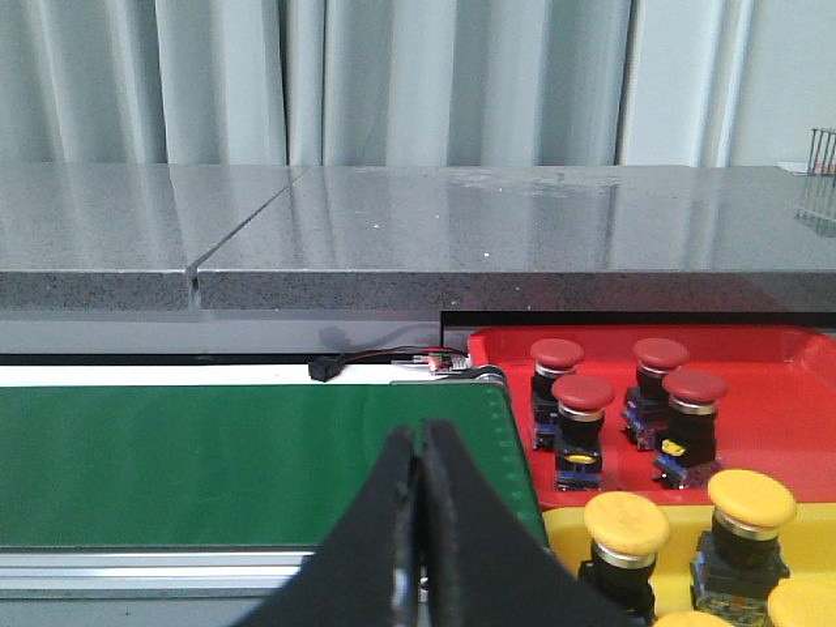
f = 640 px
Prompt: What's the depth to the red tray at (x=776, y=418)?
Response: I'd say 51.6cm.

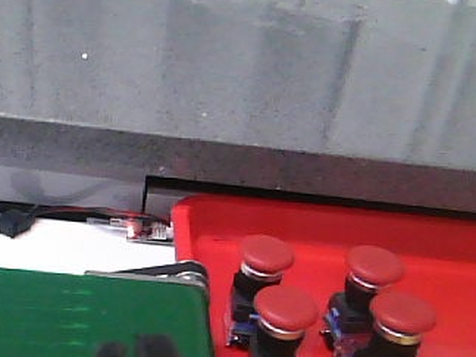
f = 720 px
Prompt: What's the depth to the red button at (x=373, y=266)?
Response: I'd say 47.6cm.

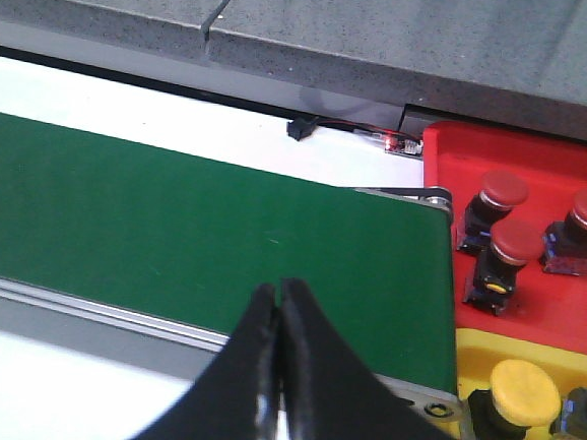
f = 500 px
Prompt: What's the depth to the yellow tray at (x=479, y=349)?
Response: I'd say 35.4cm.

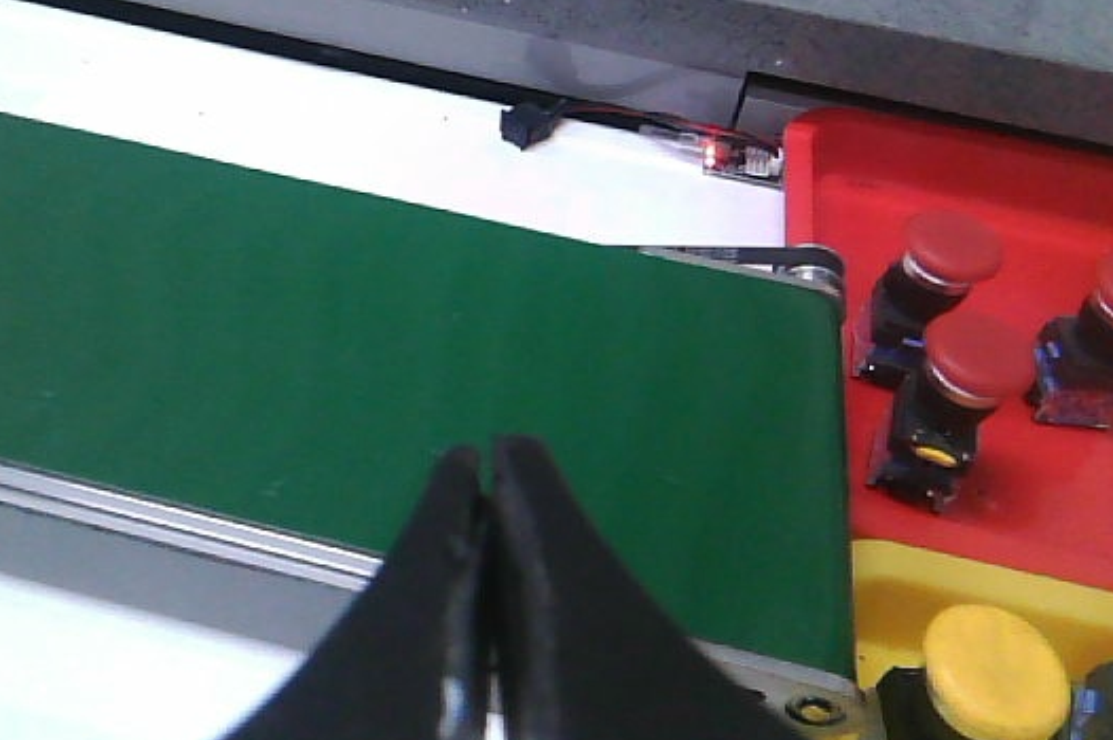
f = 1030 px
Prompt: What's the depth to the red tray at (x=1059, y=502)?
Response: I'd say 41.4cm.

